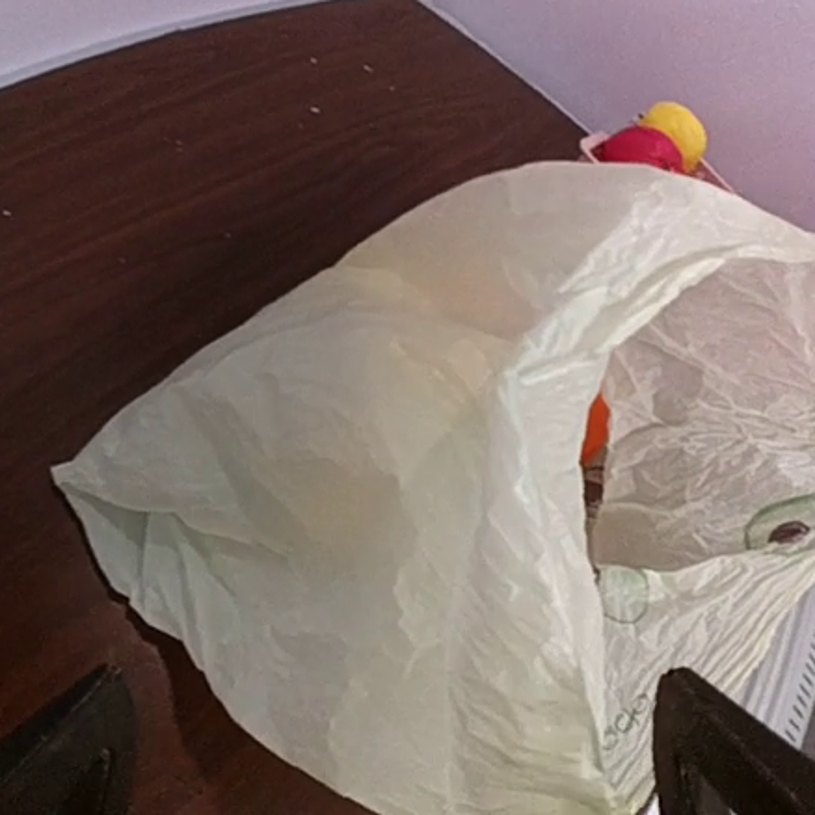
You're trying to reach the bag @ (x=274, y=521). Move left or right?
left
What's the camera's distance to the bag @ (x=274, y=521) (cm)? Digits only.
21.6
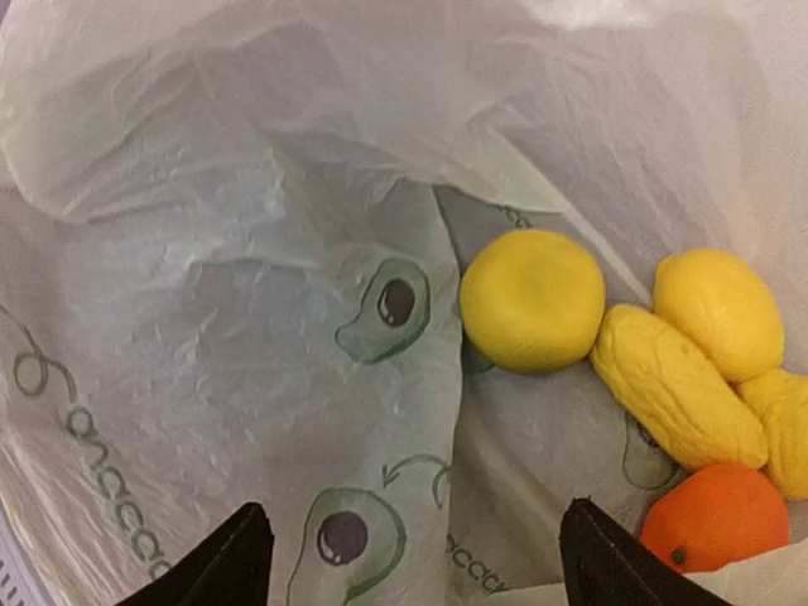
You're trying to reach the elongated yellow fruit @ (x=697, y=441). Move left or right?
right
What's the camera's distance to the elongated yellow fruit @ (x=697, y=441) (cm)? Digits only.
16.8
